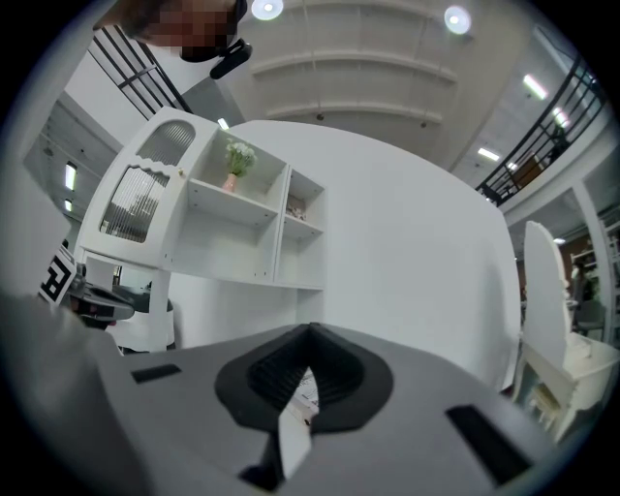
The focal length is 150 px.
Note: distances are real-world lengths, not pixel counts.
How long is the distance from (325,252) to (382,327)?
570 mm

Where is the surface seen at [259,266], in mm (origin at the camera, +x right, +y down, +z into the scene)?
(-251, 88, 689)

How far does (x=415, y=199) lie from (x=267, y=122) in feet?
7.108

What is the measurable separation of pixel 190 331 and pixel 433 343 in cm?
186.4

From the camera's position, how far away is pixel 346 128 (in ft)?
11.629

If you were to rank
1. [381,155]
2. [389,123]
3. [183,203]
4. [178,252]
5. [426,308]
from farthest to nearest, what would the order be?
[389,123] > [381,155] > [426,308] > [178,252] > [183,203]

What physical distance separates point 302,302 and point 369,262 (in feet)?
1.588

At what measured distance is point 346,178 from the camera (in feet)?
3.656

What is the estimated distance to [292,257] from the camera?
0.933 meters

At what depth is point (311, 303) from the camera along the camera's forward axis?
2.570ft

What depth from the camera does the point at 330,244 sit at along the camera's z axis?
94.7 cm

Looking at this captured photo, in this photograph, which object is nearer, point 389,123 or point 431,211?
point 431,211

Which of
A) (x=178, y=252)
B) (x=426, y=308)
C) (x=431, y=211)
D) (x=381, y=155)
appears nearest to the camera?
(x=178, y=252)

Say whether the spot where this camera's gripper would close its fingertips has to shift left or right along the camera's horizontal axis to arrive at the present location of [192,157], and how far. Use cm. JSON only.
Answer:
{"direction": "left", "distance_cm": 43.6}

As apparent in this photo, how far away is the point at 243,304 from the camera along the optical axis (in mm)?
968

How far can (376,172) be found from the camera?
3.676 feet

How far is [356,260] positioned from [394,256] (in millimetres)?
264

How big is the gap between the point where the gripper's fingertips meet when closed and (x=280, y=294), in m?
0.912

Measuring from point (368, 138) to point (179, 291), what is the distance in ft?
8.150

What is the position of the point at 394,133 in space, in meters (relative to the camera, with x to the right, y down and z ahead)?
(2.530, -3.486, 3.363)

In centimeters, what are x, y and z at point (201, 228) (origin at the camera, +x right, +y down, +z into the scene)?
(-53.1, -10.2, 61.7)

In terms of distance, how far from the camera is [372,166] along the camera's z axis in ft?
3.793

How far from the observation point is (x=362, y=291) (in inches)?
32.82

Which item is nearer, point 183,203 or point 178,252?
point 183,203

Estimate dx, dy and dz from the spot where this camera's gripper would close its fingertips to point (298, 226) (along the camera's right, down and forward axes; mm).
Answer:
(-55, -174, 659)

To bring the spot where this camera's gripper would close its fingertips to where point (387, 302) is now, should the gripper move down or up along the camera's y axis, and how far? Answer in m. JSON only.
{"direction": "down", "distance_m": 0.272}

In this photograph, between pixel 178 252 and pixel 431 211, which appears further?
pixel 431 211
